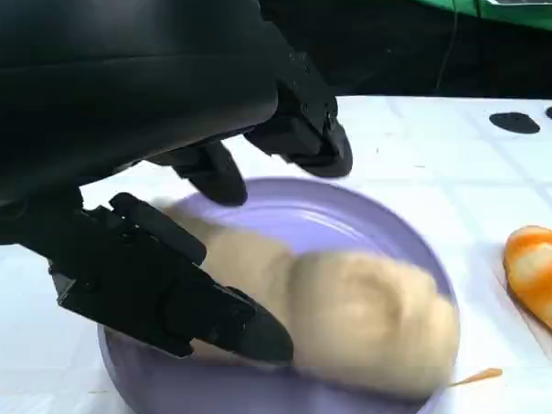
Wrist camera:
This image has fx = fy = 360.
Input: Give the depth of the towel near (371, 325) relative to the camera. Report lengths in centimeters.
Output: In camera coordinates, the towel near (371, 325) has a depth of 15.3 centimeters.
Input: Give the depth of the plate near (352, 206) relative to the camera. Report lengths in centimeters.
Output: In camera coordinates, the plate near (352, 206) has a depth of 27.3 centimeters.
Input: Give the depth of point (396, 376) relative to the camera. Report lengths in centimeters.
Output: In camera coordinates, point (396, 376) has a depth of 15.1 centimeters.
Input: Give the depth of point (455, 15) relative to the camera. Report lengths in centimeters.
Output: In camera coordinates, point (455, 15) has a depth of 65.6 centimeters.
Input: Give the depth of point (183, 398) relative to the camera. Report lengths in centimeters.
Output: In camera coordinates, point (183, 398) has a depth of 17.2 centimeters.
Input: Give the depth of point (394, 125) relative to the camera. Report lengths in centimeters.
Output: In camera coordinates, point (394, 125) has a depth of 42.8 centimeters.
